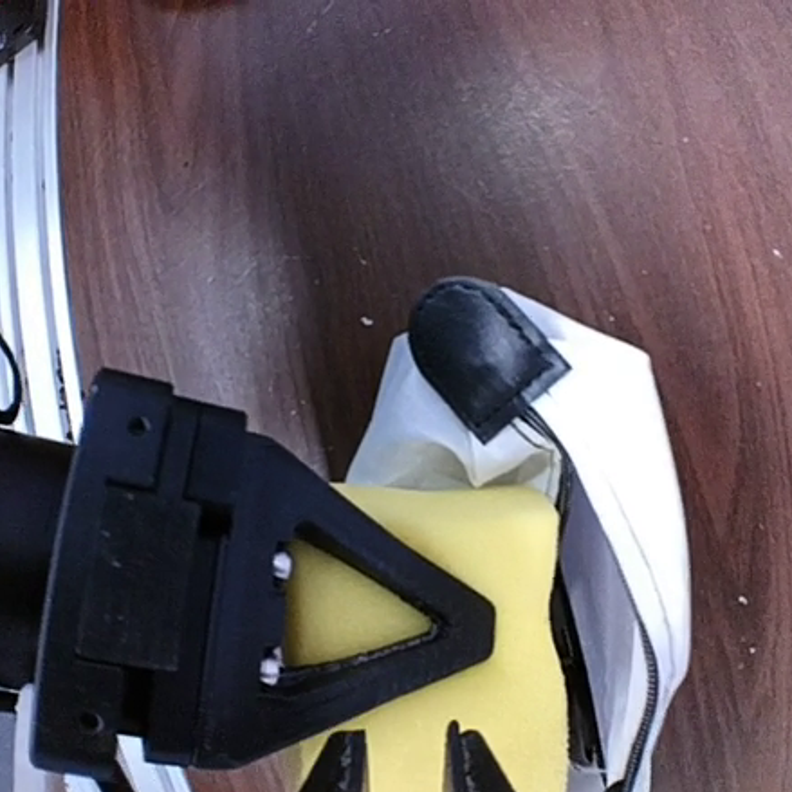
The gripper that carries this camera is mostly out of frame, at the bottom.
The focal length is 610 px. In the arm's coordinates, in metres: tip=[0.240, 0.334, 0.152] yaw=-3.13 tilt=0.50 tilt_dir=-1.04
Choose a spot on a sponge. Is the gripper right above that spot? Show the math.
Sponge: at (491, 536)
Spot straight below the gripper: (445, 681)
Error right in the picture ~ 0.007 m
Error up in the picture ~ 0.031 m
Picture right, in the arm's axes = (cos(yaw), sin(yaw)) = (cos(-3.13), sin(-3.13)) = (-1.000, -0.012)
Picture up, in the arm's axes = (-sin(yaw), cos(yaw)) = (0.012, -1.000)
Move = error right * picture right + error up * picture up = 0.007 * (-1.000, -0.012) + 0.031 * (0.012, -1.000) = (-0.007, -0.031) m
Target = tip + move = (0.240, 0.334) + (-0.007, -0.031) = (0.233, 0.303) m
Length of the move = sqrt((-0.007)**2 + (-0.031)**2) = 0.032 m
Lined up (within 0.02 m)? 0.032 >= 0.02, so no
